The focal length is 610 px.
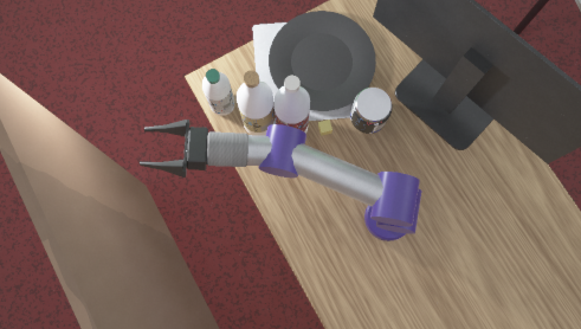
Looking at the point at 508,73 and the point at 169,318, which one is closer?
the point at 508,73

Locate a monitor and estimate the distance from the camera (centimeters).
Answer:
[486, 51], 116.1 centimeters

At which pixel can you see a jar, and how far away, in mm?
(370,110), 1349 mm

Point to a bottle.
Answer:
[292, 104]

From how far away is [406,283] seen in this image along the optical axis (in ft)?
4.491

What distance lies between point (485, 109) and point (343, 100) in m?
0.321

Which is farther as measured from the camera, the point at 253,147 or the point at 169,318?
the point at 169,318

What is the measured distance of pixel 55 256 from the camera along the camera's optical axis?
897mm

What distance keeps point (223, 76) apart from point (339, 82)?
0.304 metres

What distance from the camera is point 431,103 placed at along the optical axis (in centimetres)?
144.6

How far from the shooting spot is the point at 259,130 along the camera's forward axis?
4.539ft

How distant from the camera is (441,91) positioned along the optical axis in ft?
4.518

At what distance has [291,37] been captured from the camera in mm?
1480

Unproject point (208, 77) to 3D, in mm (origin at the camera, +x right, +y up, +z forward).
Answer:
(-171, 182, 1268)

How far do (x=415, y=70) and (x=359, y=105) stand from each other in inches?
8.29

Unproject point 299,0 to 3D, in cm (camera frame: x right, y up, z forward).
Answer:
(3.7, 63.4, 233.2)

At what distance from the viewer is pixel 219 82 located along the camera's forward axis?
129.0 centimetres

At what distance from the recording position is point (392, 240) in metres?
1.382

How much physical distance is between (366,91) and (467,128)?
0.270 meters
